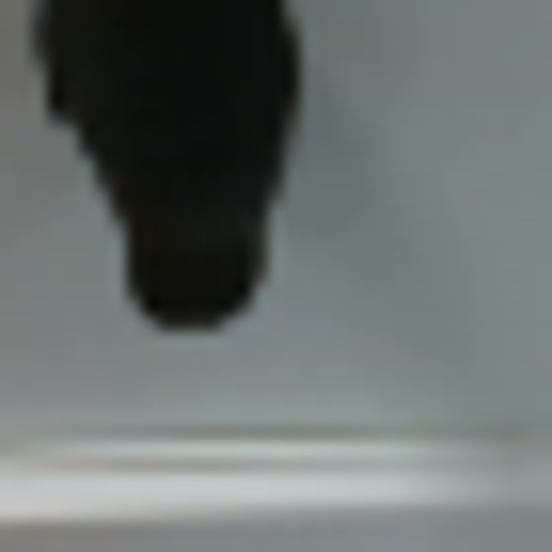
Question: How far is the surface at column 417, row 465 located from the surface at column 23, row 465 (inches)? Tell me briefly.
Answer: approx 3.4 in

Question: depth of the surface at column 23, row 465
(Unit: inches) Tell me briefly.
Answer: 14.3 in.

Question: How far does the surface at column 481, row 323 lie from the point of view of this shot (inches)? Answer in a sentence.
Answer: It's roughly 13.4 in from the lens.

